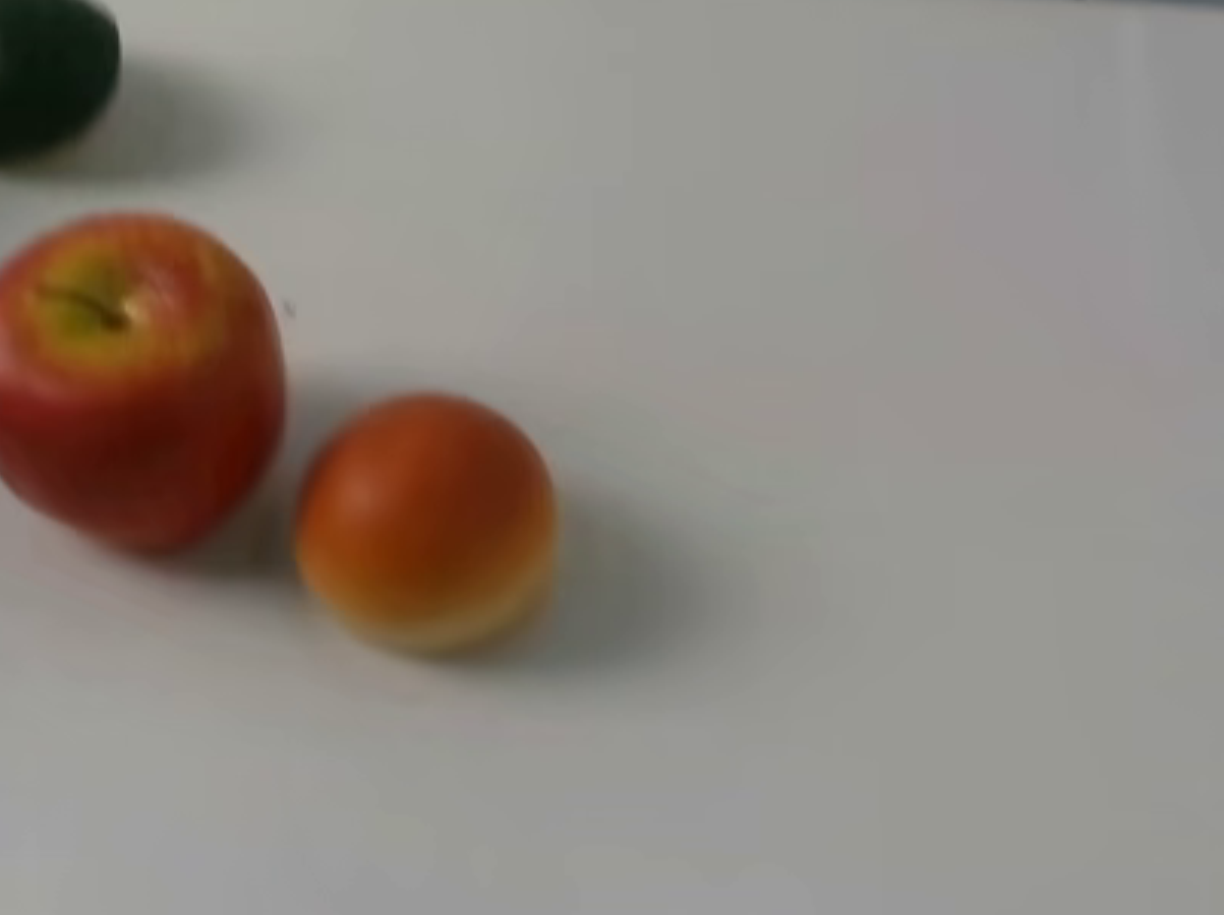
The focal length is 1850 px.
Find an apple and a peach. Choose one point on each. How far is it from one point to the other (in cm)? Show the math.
Apple: at (129, 376), depth ≈ 43.9 cm
Peach: at (428, 523), depth ≈ 43.2 cm
Offset across the image ≈ 7.9 cm
Depth offset = 43.9 - 43.2 = 0.7 cm
Total distance = √(offset across the image² + depth offset²) = √(7.9² + 0.7²) = 7.9 cm
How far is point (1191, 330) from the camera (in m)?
0.543
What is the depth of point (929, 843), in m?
0.438
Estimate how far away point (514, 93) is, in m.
0.598
